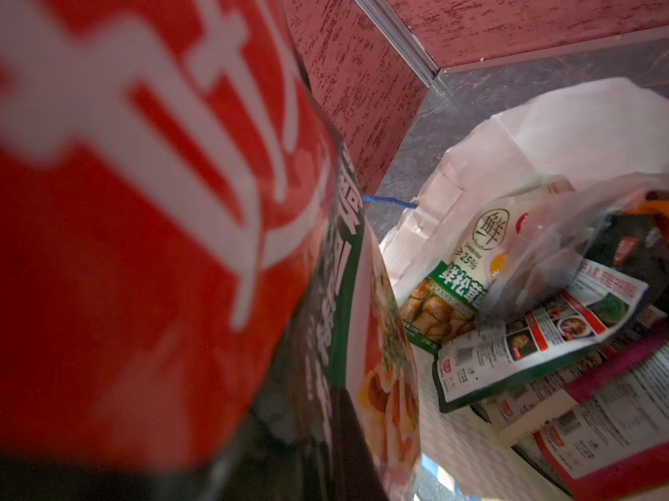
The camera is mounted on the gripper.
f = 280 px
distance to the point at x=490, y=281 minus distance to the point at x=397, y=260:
45 millimetres
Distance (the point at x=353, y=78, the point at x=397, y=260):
559 millimetres
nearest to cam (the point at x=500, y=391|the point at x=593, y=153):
the point at x=593, y=153
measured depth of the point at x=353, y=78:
685 millimetres
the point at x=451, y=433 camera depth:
331 millimetres
